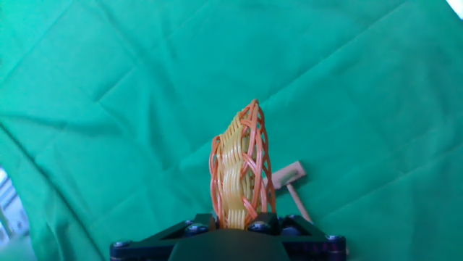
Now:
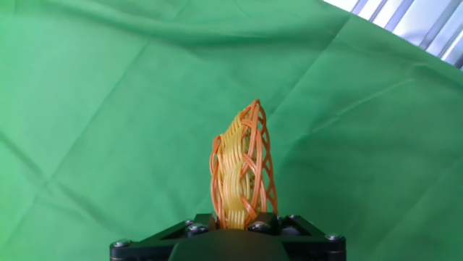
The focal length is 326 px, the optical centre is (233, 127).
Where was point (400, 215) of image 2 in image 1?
[317, 61]
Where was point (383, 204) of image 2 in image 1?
[307, 50]
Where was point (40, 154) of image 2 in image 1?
out of view
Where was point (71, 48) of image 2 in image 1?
out of view
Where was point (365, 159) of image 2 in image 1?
[305, 12]
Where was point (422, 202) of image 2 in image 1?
[336, 54]
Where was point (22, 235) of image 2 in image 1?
[59, 27]
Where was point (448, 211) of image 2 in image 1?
[353, 65]
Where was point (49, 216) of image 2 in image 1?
[80, 16]
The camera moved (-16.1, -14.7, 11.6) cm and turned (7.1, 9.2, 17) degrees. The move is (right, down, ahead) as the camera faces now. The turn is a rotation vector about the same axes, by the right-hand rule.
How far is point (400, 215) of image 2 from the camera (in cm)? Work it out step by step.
Match in image 1: (317, 61)
Lens distortion: small
Corrected for the turn = (317, 61) rotated by (-7.1, -9.2, -17) degrees = (247, 90)
Shift in x = 247 - 400 = -153 px
Pixels from centre = 247 - 233 = 14 px
Depth = (focal length * move right - pixels from centre * move ahead) / shift = (326 * (-16.1) - 14 * 11.6) / (-153) = (-5248.6 - 162.4) / (-153) = -5411 / (-153) = 35.4 cm
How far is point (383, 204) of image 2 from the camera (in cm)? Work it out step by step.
Match in image 1: (307, 50)
Lens distortion: small
Corrected for the turn = (307, 50) rotated by (-7.1, -9.2, -17) degrees = (234, 82)
Shift in x = 234 - 383 = -149 px
Pixels from centre = 234 - 233 = 1 px
Depth = (focal length * move right - pixels from centre * move ahead) / shift = (326 * (-16.1) - 1 * 11.6) / (-149) = (-5248.6 - 11.6) / (-149) = -5260.2 / (-149) = 35.3 cm
